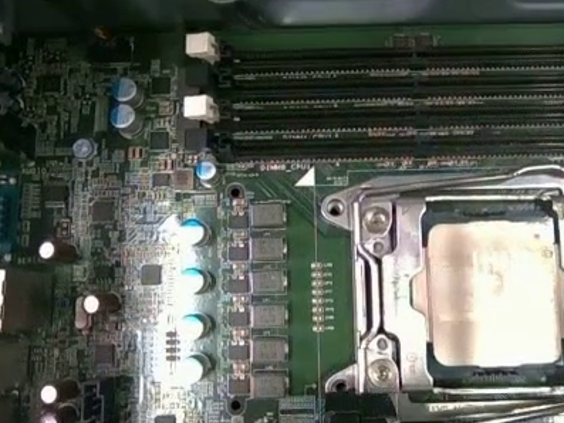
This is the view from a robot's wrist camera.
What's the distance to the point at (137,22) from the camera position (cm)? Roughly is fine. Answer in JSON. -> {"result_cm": 19}
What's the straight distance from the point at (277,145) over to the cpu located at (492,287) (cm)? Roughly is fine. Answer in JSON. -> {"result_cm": 8}
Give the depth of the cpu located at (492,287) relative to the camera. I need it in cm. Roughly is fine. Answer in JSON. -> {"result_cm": 17}
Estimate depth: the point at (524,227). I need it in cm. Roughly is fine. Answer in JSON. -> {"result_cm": 17}
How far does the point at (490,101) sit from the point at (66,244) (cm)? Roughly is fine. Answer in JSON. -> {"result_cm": 15}
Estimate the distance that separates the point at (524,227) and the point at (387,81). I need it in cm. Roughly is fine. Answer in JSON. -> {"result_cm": 7}
